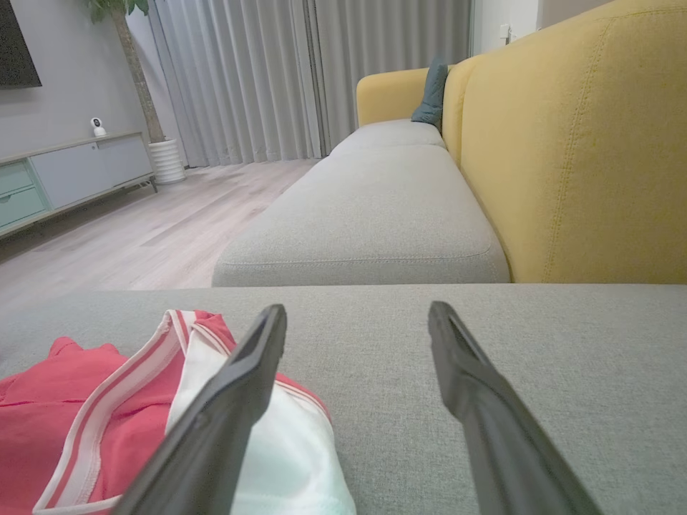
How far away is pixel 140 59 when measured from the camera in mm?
3367

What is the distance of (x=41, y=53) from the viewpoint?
98.41 inches

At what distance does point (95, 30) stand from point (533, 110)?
370.7cm

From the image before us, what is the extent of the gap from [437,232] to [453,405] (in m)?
0.59

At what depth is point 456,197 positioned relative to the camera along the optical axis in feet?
2.71

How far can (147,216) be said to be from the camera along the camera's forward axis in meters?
2.41

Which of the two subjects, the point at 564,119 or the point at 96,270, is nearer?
the point at 564,119

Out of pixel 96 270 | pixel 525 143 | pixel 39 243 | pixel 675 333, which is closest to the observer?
pixel 675 333

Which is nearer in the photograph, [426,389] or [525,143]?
[426,389]

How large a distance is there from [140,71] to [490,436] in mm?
3968

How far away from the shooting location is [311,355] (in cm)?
31.9

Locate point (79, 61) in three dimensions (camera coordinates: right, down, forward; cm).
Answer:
(-204.1, -152.1, 280.4)

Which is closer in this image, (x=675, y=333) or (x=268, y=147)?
(x=675, y=333)

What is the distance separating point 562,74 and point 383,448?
20.07 inches

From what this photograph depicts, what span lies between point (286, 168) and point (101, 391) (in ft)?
11.14

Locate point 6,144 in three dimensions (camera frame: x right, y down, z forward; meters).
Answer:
(-2.145, -0.725, 2.258)

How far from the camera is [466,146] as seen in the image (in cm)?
125.8

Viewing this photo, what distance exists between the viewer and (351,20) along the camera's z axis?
3.32 m

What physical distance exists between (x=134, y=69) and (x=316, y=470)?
3884mm

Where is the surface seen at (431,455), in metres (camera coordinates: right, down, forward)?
(0.057, 0.128, 0.215)

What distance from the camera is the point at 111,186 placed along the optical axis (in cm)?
262.6

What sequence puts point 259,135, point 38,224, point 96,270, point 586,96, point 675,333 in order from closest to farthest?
point 675,333, point 586,96, point 96,270, point 38,224, point 259,135

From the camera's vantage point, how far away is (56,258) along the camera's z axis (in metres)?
1.87
